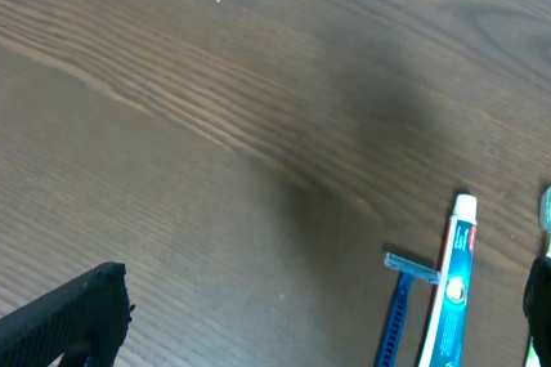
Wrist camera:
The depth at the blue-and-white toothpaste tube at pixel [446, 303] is 31cm.
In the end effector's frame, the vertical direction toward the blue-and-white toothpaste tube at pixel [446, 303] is down.
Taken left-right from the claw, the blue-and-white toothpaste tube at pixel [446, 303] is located 10cm to the right.
